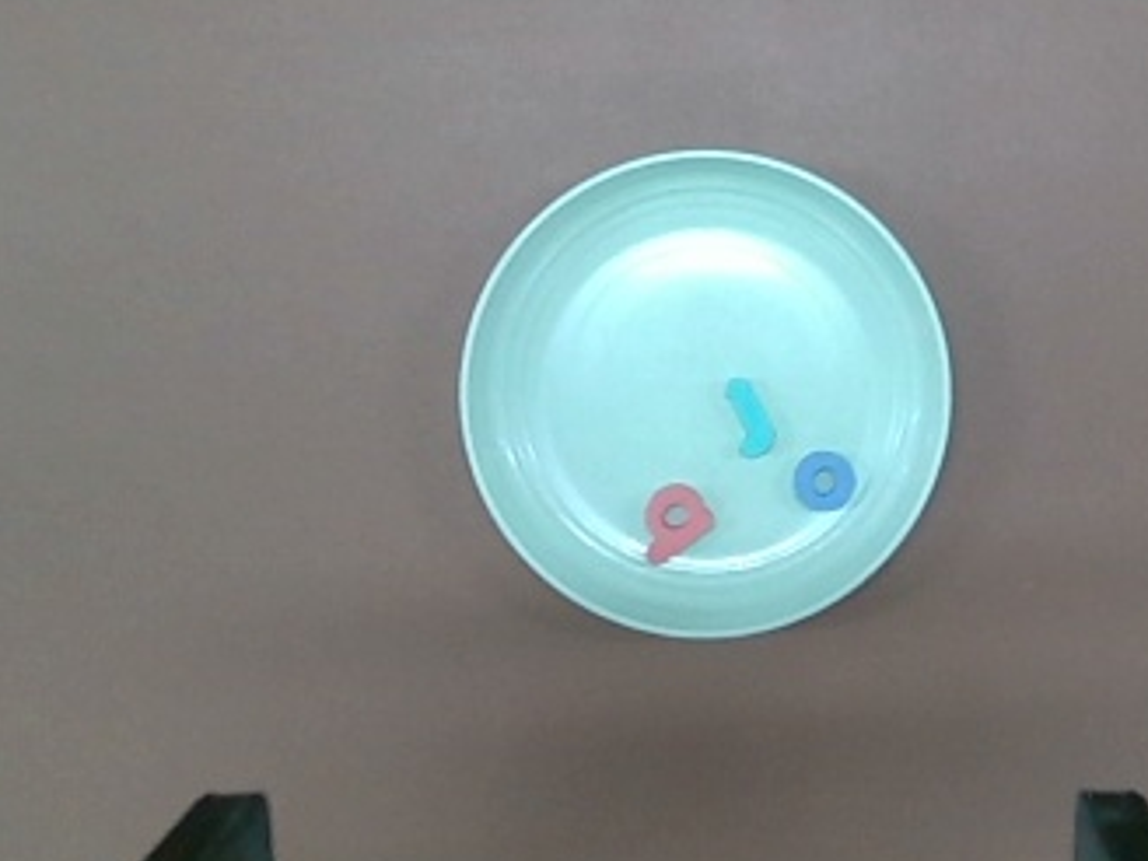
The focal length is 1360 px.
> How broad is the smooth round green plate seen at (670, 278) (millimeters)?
197 millimeters
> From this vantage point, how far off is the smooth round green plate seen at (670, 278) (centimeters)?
56.7 centimeters
